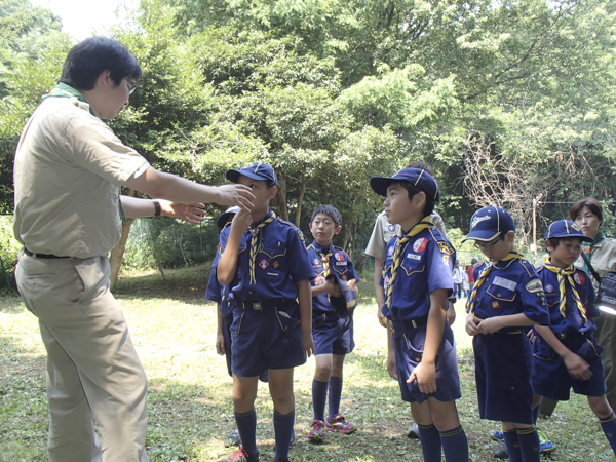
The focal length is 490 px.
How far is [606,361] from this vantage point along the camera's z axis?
3.64 m

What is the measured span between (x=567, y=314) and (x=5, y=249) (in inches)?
600

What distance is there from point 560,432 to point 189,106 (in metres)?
11.5

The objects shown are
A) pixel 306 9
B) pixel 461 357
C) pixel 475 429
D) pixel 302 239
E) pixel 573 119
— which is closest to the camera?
pixel 302 239

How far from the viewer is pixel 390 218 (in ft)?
9.23

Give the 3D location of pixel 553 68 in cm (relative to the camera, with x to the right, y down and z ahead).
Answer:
(1026, -679, 2033)

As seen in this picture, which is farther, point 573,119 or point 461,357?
point 573,119

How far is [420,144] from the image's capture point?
19672mm

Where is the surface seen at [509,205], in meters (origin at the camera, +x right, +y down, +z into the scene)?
(9.49, -1.18, 22.92)

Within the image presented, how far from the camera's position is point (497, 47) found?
53.3 ft

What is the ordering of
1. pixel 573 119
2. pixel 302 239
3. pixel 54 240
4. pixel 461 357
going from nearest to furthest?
pixel 54 240
pixel 302 239
pixel 461 357
pixel 573 119

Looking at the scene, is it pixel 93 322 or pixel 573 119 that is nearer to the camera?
pixel 93 322

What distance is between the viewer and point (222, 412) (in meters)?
4.39

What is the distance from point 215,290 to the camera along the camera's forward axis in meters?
3.32

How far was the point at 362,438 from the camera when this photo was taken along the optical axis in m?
3.81

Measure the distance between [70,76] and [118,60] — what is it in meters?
0.25

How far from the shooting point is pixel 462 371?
6.25 meters

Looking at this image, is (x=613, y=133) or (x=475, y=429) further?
(x=613, y=133)

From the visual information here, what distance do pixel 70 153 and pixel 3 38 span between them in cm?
3620

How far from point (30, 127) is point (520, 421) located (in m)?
3.02

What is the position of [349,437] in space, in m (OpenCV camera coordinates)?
(0.33, 1.62, 3.82)

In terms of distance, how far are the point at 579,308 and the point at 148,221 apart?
1923 cm

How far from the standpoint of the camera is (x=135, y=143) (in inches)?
470
